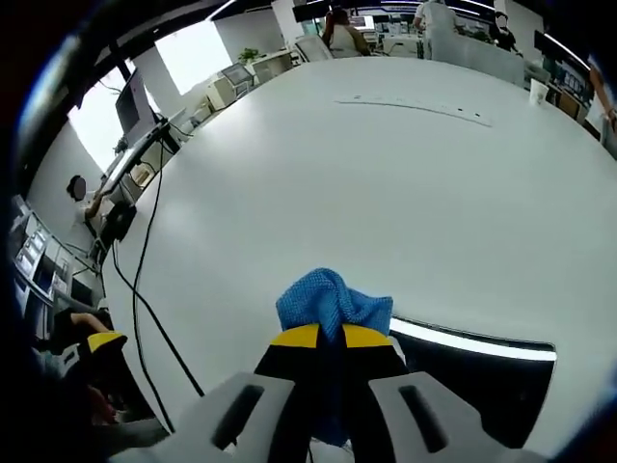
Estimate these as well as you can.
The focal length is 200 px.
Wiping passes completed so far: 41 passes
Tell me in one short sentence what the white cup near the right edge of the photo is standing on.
The white cup is standing on the large white table.

The spot at <434, 169> vs the spot at <183, 95>: is the first one nearer the camera?
yes

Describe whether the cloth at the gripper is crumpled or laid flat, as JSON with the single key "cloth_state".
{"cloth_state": "crumpled"}

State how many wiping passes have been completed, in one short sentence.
41 wiping passes have been completed so far.

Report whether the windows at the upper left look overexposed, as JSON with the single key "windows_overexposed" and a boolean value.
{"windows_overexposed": true}

Which object lies further away from the lens, the spot at <184, 100> or the blue cloth seen at <333, 307>?
the spot at <184, 100>

